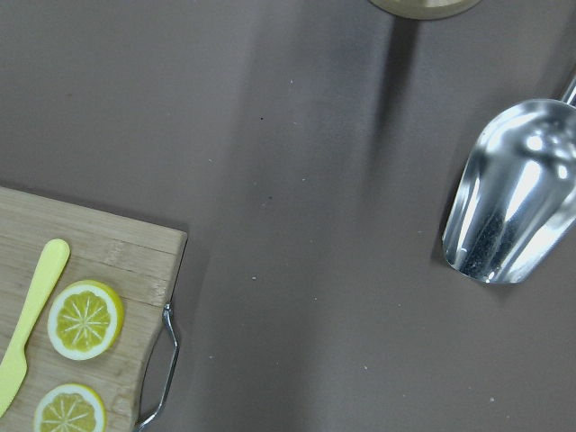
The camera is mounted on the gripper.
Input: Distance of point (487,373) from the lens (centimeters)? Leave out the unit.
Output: 33.7
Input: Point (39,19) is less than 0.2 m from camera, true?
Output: no
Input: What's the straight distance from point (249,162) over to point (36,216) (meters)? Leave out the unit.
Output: 0.190
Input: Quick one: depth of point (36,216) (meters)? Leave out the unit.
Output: 0.360
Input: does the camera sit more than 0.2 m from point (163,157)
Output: yes
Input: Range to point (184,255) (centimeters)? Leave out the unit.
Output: 36.4
